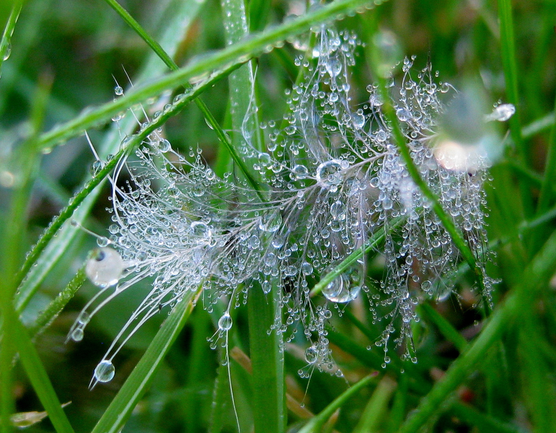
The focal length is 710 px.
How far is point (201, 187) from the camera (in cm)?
7.2
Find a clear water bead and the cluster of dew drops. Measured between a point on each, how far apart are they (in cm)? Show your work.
Clear water bead: at (104, 267), depth ≈ 6.6 cm
Cluster of dew drops: at (295, 211), depth ≈ 7.2 cm
Offset in the image plane ≈ 1.9 cm
Depth offset = 7.2 - 6.6 = 0.6 cm
Straight-line distance = √(offset in the image plane² + depth offset²) = √(1.9² + 0.6²) = 2.0 cm
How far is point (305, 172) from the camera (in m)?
0.073
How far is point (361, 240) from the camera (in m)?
0.071
